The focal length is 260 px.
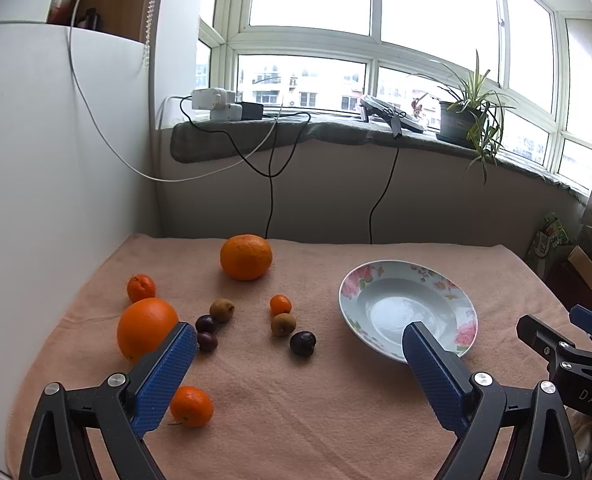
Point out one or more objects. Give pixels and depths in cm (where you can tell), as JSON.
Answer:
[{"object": "big tangerine", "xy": [246, 257], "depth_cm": 33.3}, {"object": "floral-rimmed plate", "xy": [451, 288], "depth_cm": 30.8}, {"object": "white panel", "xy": [27, 180]}]

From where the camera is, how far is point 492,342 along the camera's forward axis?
0.25 m

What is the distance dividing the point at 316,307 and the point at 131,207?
0.40m

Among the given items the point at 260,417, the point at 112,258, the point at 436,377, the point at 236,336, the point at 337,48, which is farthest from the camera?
the point at 337,48

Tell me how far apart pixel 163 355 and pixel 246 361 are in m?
0.18

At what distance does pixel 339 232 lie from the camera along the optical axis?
0.59 m

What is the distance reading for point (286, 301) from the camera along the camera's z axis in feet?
0.98

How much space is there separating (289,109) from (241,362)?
3.902 ft

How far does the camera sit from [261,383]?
0.708 ft

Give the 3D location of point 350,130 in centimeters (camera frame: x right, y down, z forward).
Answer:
(11.1, -22.6, 50.3)

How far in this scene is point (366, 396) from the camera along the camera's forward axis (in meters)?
0.20

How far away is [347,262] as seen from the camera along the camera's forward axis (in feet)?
1.32

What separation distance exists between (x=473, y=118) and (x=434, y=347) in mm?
629

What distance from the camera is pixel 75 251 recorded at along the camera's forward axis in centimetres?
27.4

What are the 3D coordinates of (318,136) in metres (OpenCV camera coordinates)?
(0.044, -0.207, 0.496)

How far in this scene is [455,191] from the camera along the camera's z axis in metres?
0.57

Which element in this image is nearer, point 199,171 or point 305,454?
point 305,454

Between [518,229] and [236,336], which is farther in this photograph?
[518,229]
